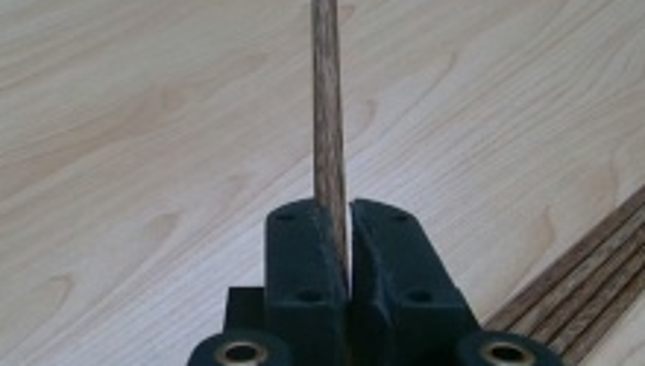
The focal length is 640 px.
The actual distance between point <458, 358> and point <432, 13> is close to 328 mm.
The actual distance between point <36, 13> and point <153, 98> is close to 91 mm.
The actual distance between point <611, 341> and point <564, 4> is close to 224 mm.
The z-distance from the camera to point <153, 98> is 304 mm.
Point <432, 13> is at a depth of 376 mm.
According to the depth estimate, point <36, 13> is 332 mm from the camera.
